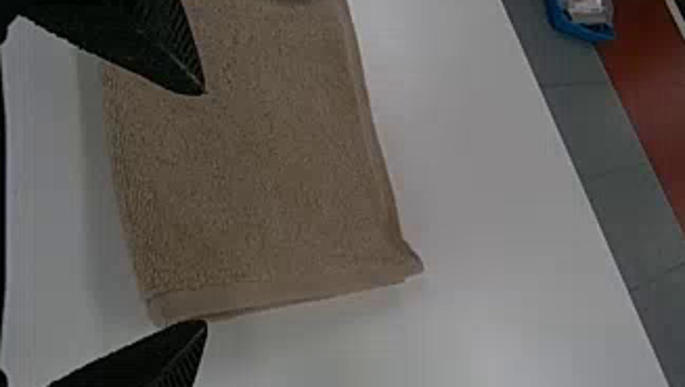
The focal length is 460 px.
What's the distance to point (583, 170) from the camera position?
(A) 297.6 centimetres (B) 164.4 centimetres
B
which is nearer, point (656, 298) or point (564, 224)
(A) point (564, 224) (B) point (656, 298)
A
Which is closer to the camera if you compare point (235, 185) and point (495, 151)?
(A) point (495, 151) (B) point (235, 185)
B
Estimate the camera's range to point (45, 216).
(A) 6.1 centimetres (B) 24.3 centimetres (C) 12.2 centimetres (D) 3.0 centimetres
B
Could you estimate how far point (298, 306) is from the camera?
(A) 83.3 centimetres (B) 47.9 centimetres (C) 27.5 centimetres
C
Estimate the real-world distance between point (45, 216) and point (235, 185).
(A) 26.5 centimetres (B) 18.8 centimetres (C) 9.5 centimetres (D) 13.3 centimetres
C
